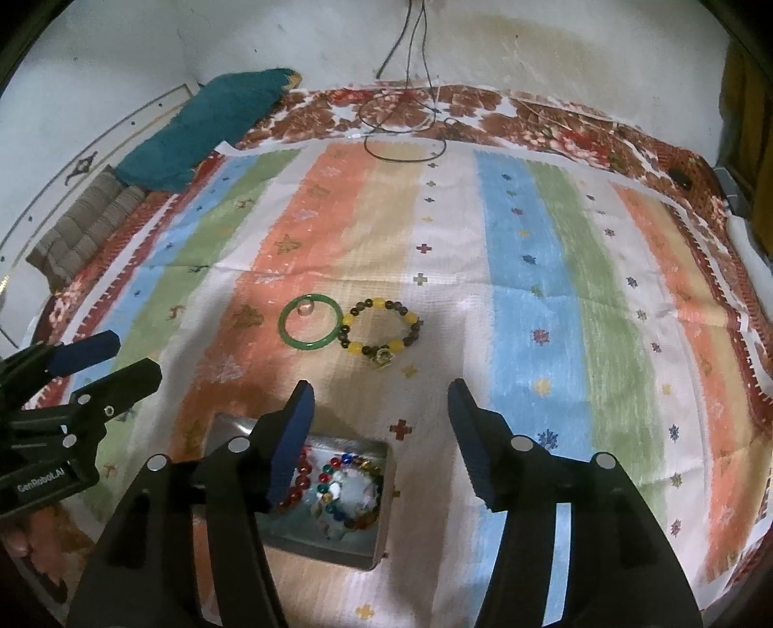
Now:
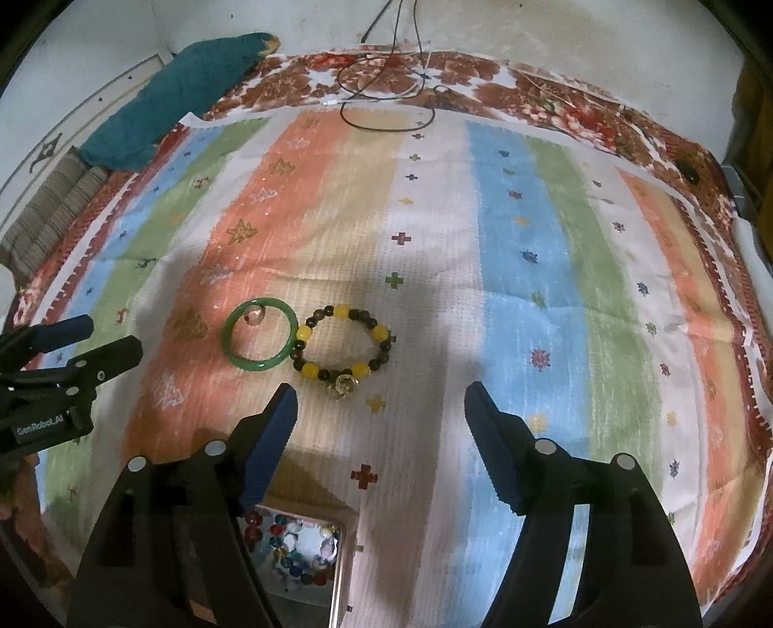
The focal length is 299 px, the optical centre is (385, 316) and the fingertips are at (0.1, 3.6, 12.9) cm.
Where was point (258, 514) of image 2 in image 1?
[308, 463]
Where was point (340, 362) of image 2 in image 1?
[379, 340]
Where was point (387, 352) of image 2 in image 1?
[417, 332]
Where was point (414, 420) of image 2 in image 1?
[441, 384]
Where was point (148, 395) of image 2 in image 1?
[206, 373]
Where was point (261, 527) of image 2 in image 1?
[310, 476]
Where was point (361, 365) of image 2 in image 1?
[396, 342]
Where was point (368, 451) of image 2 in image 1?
[404, 408]
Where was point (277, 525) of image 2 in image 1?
[324, 474]
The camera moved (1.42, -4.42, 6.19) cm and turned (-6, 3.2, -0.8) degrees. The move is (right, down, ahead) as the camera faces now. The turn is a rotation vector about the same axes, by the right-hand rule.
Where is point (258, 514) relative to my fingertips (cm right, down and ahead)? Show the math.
In image 1: (308, 463)
Lens distortion: too large to triangulate
Depth ≈ 16.8 cm
Right of the camera ≈ -9.4 cm
Down from the camera ≈ 14.6 cm
Offset = (right, down, depth) − fingertips = (-9.4, 14.6, 16.8) − (0.1, 3.6, 12.9) = (-9.5, 11.0, 3.9) cm
Between the fingers? no
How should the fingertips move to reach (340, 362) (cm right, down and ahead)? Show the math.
In image 1: (379, 340)
Lens distortion: small
Corrected for the turn = (379, 340) rotated by (6, -3.2, 0.8) degrees = (362, 308)
Shift in y = 308 − 362 = -54 px
Pixels from centre = 308 − 316 = -8 px
Depth = (focal length × move down − pixels from centre × move ahead) ÷ shift = (299 × (-4.42) − (-8) × 6.19) ÷ (-54) = (-1321.58 − (-49.52)) ÷ (-54) = -1272.06 ÷ (-54) = 23.6 cm
Right of the camera = (x − centre x) × depth ÷ focal length = (340 − 385) × 23.6 ÷ 299 = -3.6 cm
Down from the camera = (y − centre y) × depth ÷ focal length = (362 − 316) × 23.6 ÷ 299 = 3.6 cm
Offset = (right, down, depth) − fingertips = (-3.6, 3.6, 23.6) − (0.1, 3.6, 12.9) = (-3.7, 0.0, 10.7) cm
Between the fingers? no
